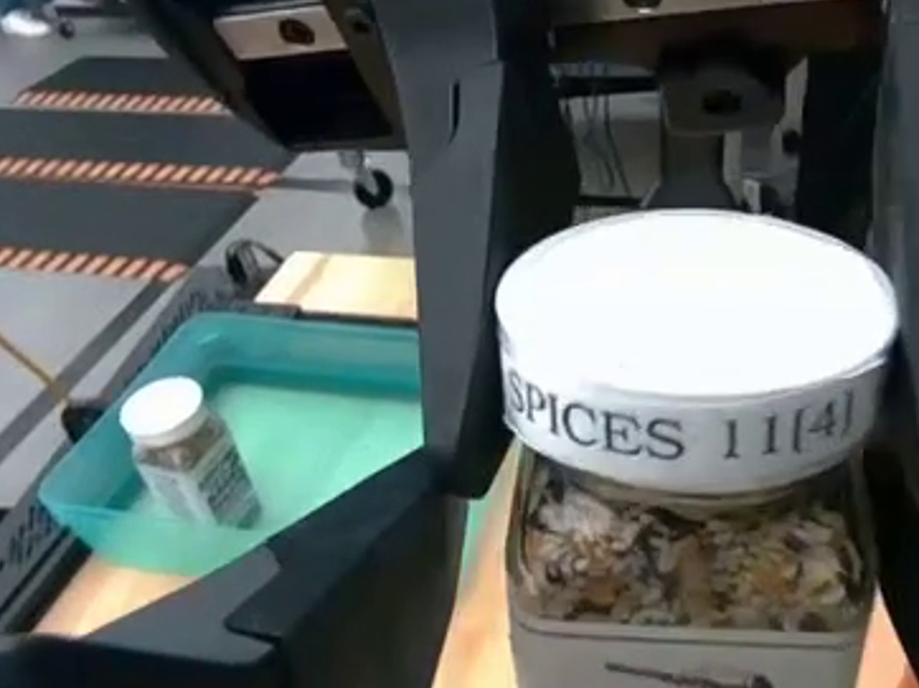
The along-axis distance from the fingertips to the jar located at 186,455 works out to 32.7 cm.
To reach the jar located at 186,455, the hand has to go left.
The TCP must translate sideways to align with the white round cap located at 699,321, by 0.1 cm to the right.
According to the wrist camera, the white round cap located at 699,321 sits relative to the claw's center line at 3.0 cm up.
